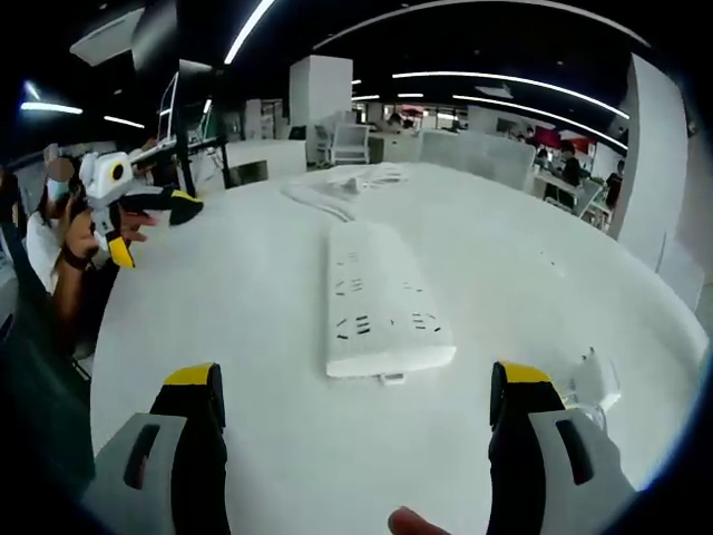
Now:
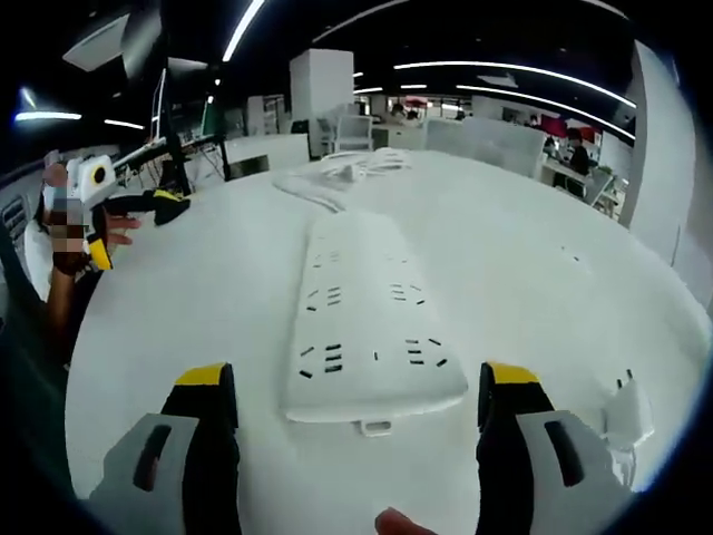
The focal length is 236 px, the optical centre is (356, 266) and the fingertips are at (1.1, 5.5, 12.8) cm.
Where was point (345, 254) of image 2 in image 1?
[361, 255]
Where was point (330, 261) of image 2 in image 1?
[349, 260]
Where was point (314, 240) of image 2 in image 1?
[332, 244]
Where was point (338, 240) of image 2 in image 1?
[351, 244]
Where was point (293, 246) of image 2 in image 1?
[305, 252]
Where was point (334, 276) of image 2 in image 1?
[355, 271]
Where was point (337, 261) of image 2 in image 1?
[355, 260]
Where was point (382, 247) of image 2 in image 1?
[392, 251]
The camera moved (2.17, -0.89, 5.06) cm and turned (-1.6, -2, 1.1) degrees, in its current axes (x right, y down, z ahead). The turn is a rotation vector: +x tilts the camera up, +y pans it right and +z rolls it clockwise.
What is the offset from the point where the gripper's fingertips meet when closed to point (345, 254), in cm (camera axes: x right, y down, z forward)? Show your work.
Match in image 1: (361, 255)
Lens distortion: small
With the camera's turn undone = (361, 255) rotated by (1.6, 2, -1.1) degrees = (369, 248)
Parallax in x = 369 - 345 = 24 px
Pixels from centre = 369 - 356 = 13 px
Depth = (focal length * move right - pixels from centre * move ahead) / parallax = (236 * 2.17 - 13 * 5.06) / 24 = (512.12 - 65.78) / 24 = 446.34 / 24 = 18.6 cm
Right of the camera = (x - centre x) * depth / focal length = (345 - 356) * 18.6 / 236 = -0.9 cm
Down from the camera = (y - centre y) * depth / focal length = (254 - 266) * 18.6 / 236 = -0.9 cm
Offset = (right, down, depth) - fingertips = (-0.9, -0.9, 18.6) - (1.1, 5.5, 12.8) = (-2.0, -6.4, 5.8) cm
Between the fingers? no
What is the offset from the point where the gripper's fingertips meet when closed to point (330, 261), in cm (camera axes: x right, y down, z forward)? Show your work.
Match in image 1: (349, 260)
Lens distortion: small
With the camera's turn undone = (349, 260) rotated by (1.6, 2, -1.1) degrees = (357, 253)
Parallax in x = 357 - 330 = 27 px
Pixels from centre = 357 - 356 = 1 px
Depth = (focal length * move right - pixels from centre * move ahead) / parallax = (236 * 2.17 - 1 * 5.06) / 27 = (512.12 - 5.06) / 27 = 507.06 / 27 = 18.8 cm
Right of the camera = (x - centre x) * depth / focal length = (330 - 356) * 18.8 / 236 = -2.1 cm
Down from the camera = (y - centre y) * depth / focal length = (261 - 266) * 18.8 / 236 = -0.4 cm
Offset = (right, down, depth) - fingertips = (-2.1, -0.4, 18.8) - (1.1, 5.5, 12.8) = (-3.2, -5.9, 6.0) cm
Between the fingers? no
